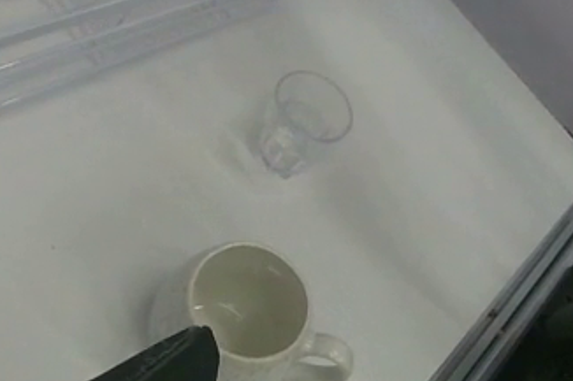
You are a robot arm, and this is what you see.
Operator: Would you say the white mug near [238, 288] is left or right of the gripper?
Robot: left
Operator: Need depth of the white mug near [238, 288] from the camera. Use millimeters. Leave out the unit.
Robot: 445
